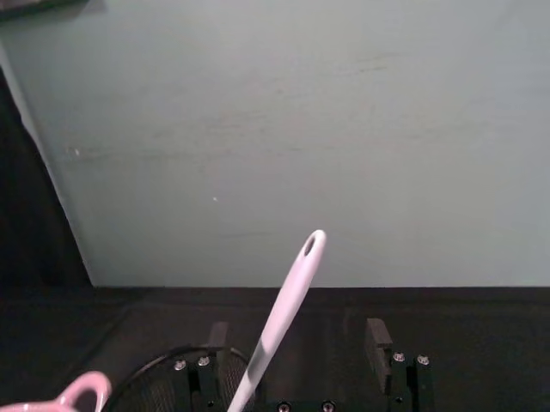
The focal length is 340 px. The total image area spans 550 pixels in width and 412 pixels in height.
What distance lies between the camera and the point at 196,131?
0.73 m

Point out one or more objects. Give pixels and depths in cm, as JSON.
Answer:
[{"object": "spoon handle", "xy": [288, 313], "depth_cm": 17.7}]

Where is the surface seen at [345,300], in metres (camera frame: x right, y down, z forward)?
(0.087, 0.115, 0.412)

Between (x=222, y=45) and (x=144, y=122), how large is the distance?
243mm

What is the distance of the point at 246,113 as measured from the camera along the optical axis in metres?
0.70

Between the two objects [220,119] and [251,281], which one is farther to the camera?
[251,281]

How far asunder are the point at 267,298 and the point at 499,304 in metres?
0.27

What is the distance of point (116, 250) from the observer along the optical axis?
0.89 m

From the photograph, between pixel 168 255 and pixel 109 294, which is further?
pixel 168 255

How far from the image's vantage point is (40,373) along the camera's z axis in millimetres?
365

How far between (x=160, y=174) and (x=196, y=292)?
405mm

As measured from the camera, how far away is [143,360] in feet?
1.20

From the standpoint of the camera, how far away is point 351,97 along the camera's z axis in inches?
25.69

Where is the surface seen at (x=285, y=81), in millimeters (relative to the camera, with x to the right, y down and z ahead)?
(22, -246, 665)

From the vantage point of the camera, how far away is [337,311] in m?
0.40

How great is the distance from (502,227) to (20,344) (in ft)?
2.75

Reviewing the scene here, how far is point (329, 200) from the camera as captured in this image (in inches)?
28.84

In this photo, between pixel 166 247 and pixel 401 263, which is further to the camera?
pixel 166 247
